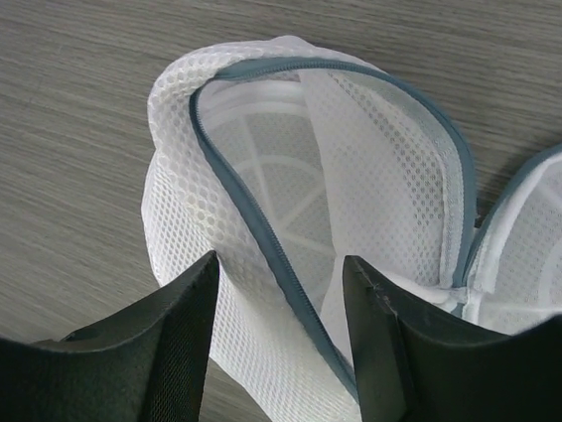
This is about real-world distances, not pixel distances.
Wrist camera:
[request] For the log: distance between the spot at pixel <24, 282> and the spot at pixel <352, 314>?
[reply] About 29.4 centimeters.
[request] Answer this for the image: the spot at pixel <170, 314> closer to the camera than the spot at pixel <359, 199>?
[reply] yep
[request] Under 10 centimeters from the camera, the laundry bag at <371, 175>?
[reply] nope
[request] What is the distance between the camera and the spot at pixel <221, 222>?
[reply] 14.2 centimeters from the camera.
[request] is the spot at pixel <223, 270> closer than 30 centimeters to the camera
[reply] yep
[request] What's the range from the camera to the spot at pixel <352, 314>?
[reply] It's about 13.0 centimeters away.
